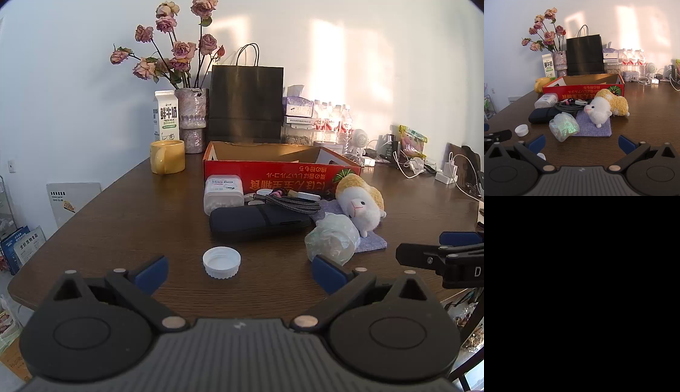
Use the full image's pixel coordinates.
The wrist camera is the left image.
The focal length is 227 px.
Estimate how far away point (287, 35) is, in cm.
70.3
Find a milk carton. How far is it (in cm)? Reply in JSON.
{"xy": [166, 116], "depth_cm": 67.3}
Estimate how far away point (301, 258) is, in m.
0.266
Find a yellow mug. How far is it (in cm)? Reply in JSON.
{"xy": [166, 156], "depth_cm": 53.3}
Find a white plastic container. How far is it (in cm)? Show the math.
Location: (222, 193)
Edges: (204, 196), (242, 190)
Size in pixels = √((242 − 204)² + (196 − 190)²) = 38 px
True size ≈ 6.2 cm
Distance from the camera = focal length × true size ÷ size in pixels = 227 × 6.2 ÷ 38 = 37.0 cm
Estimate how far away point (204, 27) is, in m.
0.687
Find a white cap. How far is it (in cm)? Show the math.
Location: (222, 261)
Edges: (202, 263), (240, 263)
Size in pixels = 240 − 202 = 38 px
True size ≈ 4.0 cm
Distance from the camera = focal length × true size ÷ size in pixels = 227 × 4.0 ÷ 38 = 23.9 cm
